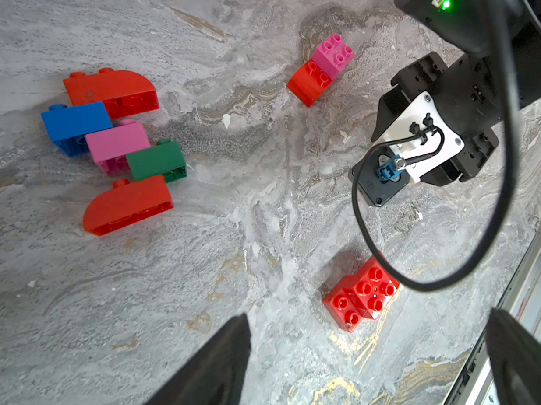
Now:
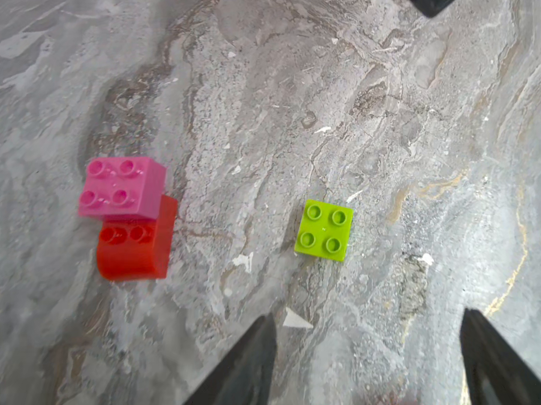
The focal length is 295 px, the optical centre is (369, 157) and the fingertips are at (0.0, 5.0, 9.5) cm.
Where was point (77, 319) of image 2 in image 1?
[261, 85]
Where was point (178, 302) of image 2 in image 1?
[307, 124]
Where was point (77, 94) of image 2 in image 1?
out of view
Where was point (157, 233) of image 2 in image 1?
[327, 87]
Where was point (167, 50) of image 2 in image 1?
[367, 17]
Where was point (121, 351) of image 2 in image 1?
[271, 117]
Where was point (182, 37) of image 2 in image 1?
[377, 18]
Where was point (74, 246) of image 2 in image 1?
[278, 55]
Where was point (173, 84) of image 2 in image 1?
[361, 33]
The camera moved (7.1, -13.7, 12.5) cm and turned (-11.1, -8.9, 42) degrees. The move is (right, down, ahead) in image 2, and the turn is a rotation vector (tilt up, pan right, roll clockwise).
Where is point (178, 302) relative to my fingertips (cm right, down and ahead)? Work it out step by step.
Match in image 1: (307, 124)
Lens distortion: small
Corrected for the turn = (307, 124) rotated by (11.1, 8.9, -42) degrees = (323, 106)
Shift in y = 106 - 302 = -196 px
Pixels from centre = 106 - 157 = -51 px
Depth = (focal length * move down - pixels from centre * move ahead) / shift = (295 * (-13.7) - (-51) * 12.5) / (-196) = (-4041.5 - (-637.5)) / (-196) = -3404 / (-196) = 17.4 cm
Right of the camera: about -11.3 cm
Down from the camera: about 8.0 cm
Offset = (right, down, depth) - fingertips = (-11.3, 8.0, 17.4) - (0.0, 5.0, 9.5) = (-11.3, 3.0, 7.9) cm
Between the fingers? no
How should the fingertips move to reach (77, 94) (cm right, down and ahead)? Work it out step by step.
Match in image 1: out of view, so can't triangulate
Estimated depth: about 22.0 cm
Right of the camera: about -21.8 cm
Down from the camera: about -4.5 cm
Offset = (right, down, depth) - fingertips = (-21.8, -4.5, 22.0) - (0.0, 5.0, 9.5) = (-21.8, -9.5, 12.5) cm
Between the fingers? no
